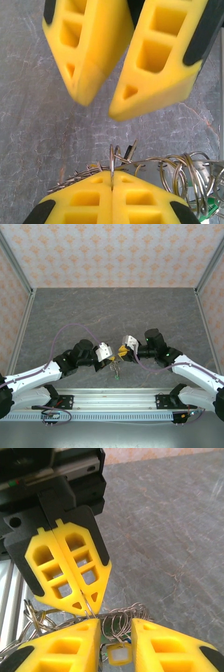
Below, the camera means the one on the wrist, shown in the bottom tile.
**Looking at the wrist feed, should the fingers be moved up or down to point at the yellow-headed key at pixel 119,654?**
down

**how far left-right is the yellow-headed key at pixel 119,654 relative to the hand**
right: 3 mm

